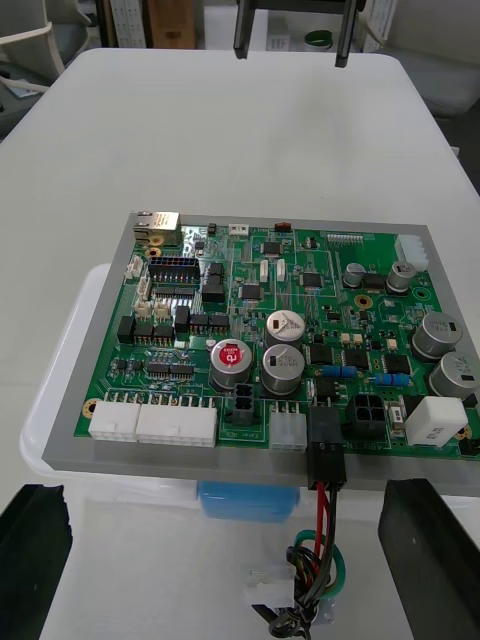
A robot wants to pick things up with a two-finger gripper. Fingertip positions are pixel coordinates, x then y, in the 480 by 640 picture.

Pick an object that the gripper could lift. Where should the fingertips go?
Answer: [[113, 466], [135, 373]]

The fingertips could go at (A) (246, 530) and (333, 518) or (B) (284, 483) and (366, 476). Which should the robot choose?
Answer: B

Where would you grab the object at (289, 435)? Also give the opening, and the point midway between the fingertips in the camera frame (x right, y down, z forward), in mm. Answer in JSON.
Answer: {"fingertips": [[221, 477], [390, 473]], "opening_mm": 65, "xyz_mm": [27, 60, 149]}

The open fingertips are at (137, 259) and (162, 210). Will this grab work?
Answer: Yes

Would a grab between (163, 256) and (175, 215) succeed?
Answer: Yes

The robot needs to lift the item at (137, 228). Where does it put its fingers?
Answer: [[120, 226], [200, 236]]

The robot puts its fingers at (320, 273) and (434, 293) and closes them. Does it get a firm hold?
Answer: Yes

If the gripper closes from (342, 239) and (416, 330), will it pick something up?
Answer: No

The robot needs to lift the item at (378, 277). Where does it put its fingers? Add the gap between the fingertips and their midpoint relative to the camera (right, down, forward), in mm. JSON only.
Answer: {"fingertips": [[309, 274], [443, 286]], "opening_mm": 73, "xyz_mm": [76, -21, 214]}

